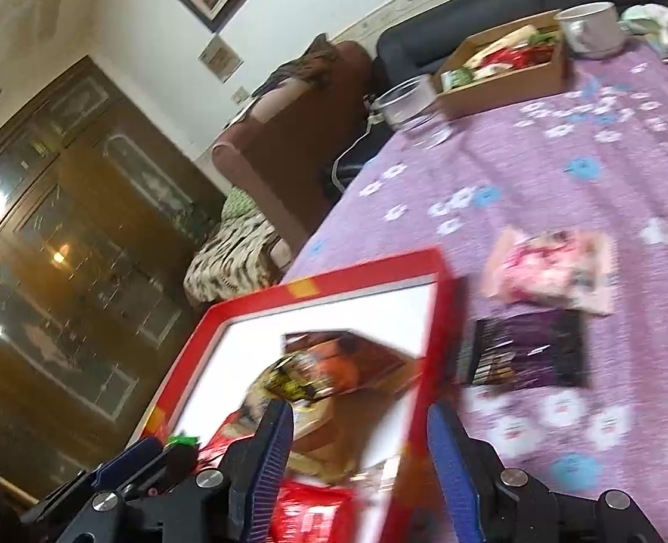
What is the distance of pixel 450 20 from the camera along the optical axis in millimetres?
1169

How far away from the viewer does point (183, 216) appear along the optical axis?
304.1cm

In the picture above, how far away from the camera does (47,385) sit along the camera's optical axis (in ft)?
6.863

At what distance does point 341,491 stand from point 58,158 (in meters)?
3.346

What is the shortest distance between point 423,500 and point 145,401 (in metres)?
3.080

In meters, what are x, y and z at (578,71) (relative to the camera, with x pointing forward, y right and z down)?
(0.309, 0.274, -0.244)

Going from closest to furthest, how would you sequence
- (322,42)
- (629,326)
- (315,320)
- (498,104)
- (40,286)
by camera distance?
(629,326), (315,320), (498,104), (322,42), (40,286)

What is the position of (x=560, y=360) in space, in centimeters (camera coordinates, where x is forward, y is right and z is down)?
(13.9, 10.2, 3.8)

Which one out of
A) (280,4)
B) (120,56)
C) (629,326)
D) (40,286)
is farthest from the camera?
(120,56)

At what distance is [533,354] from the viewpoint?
0.481 feet

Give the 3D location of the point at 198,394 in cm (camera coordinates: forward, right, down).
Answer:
(31.7, -13.0, 11.2)

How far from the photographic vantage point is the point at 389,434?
175mm

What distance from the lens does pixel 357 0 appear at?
1462 mm

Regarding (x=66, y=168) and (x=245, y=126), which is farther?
(x=66, y=168)

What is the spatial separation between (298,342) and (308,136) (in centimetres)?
130.3

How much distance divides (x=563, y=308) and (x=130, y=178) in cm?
329.6

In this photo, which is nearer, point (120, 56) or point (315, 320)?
point (315, 320)

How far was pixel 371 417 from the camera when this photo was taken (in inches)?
7.32

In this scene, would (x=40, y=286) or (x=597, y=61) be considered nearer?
(x=597, y=61)

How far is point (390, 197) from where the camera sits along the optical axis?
364 mm

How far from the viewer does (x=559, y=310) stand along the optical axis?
0.156 m

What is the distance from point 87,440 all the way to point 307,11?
329.8cm

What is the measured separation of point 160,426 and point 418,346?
24.2 cm
